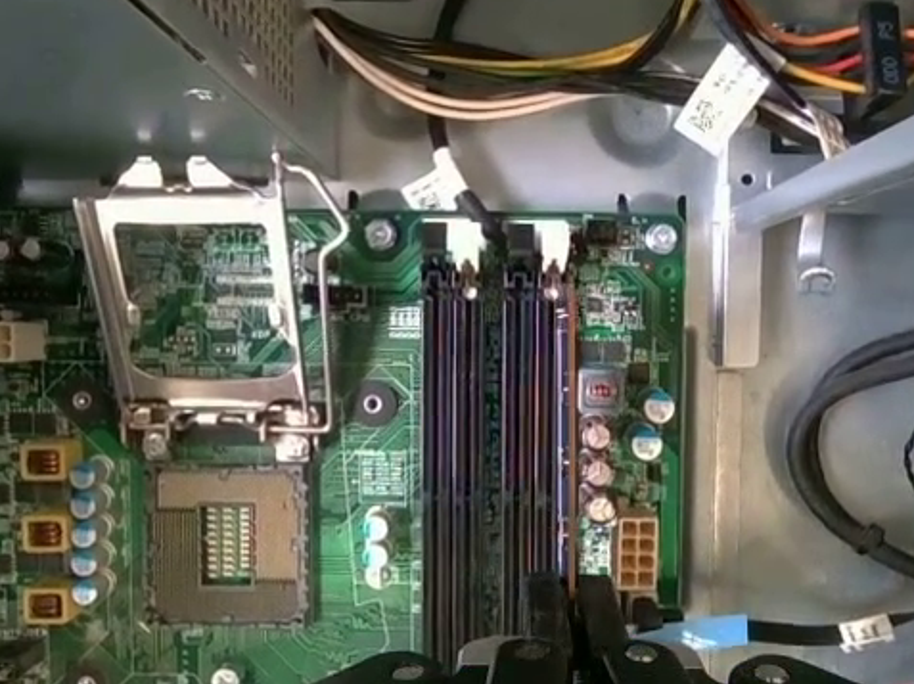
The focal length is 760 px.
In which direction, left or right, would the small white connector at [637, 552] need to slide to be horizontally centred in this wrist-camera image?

left

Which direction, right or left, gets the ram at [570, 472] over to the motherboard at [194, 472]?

left

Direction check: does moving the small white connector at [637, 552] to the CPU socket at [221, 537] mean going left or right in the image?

left

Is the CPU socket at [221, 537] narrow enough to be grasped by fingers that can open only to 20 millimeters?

no

